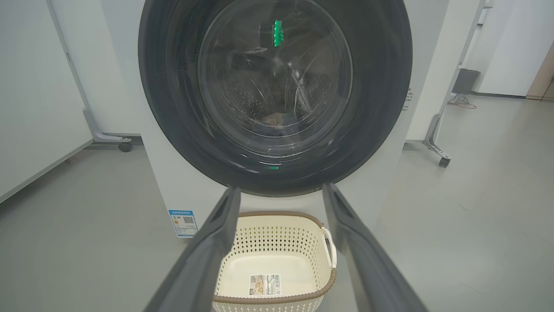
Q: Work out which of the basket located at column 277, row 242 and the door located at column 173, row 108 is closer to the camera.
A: The door.
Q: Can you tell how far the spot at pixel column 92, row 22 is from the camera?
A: 73.0 cm.
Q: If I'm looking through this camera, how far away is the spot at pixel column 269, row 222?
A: 55.2 cm.
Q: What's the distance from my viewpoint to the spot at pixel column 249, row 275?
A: 52.8 cm.
